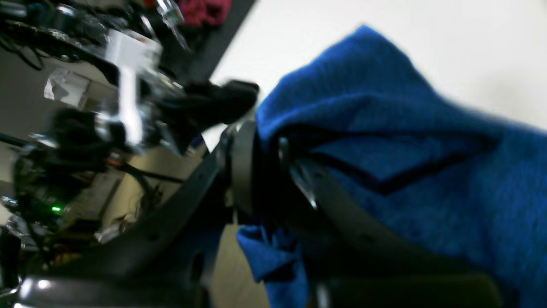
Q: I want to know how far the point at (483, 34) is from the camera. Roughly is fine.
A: 142 mm
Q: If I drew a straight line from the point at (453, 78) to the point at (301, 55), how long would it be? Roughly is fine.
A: 164 mm
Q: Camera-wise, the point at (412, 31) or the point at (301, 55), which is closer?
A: the point at (412, 31)
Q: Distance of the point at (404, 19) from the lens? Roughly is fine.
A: 185 mm
